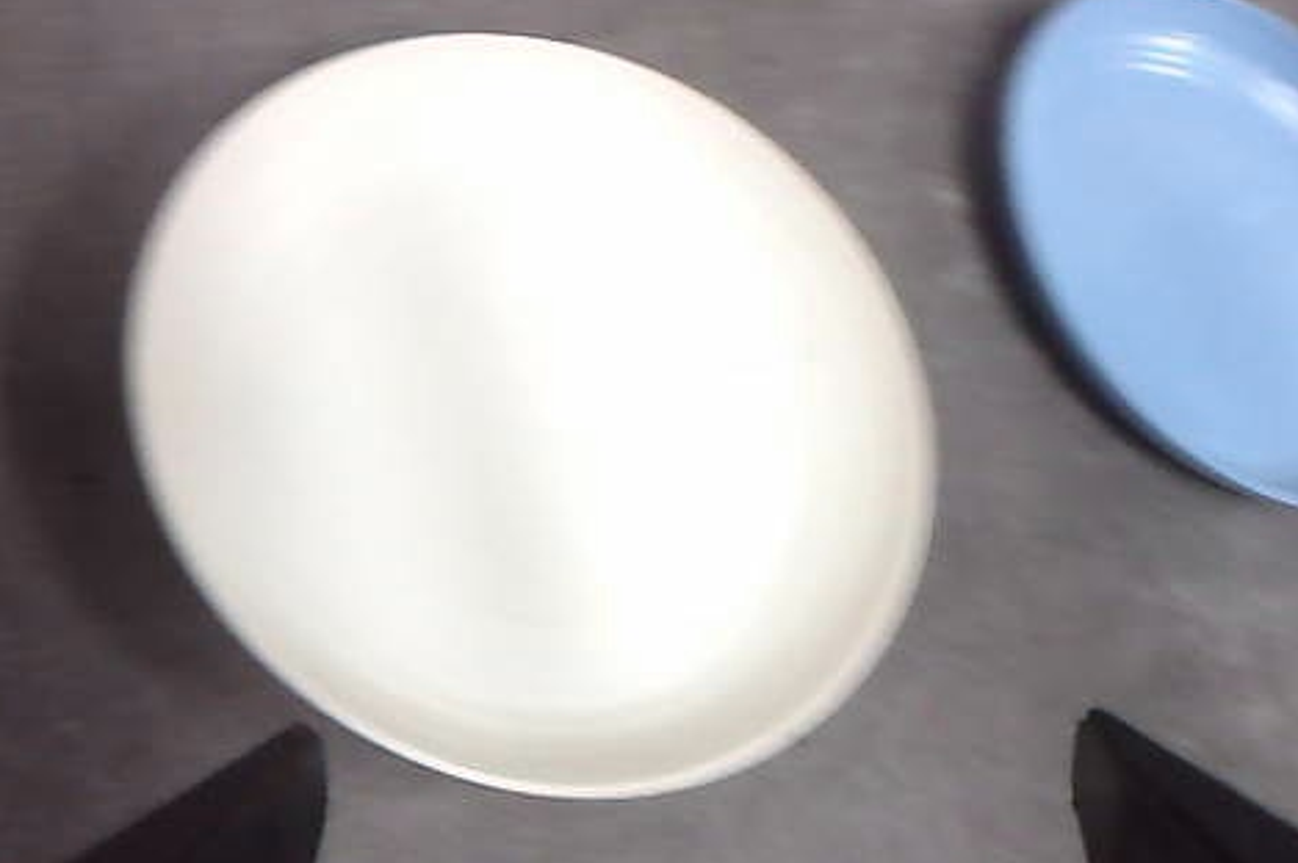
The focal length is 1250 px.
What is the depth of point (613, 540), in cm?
33.1
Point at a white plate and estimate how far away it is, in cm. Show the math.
Pixel: (532, 424)
Edge pixels: (131, 416), (931, 416)
Size in pixels = 931 − 131 = 800 px
Physical size ≈ 20.8 cm
Depth = focal length × physical size ÷ size in pixels = 1250 × 20.8 ÷ 800 = 32.5 cm
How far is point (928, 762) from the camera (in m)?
0.347
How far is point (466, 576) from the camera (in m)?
0.313
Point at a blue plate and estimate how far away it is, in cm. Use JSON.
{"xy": [1246, 250], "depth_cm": 46.1}
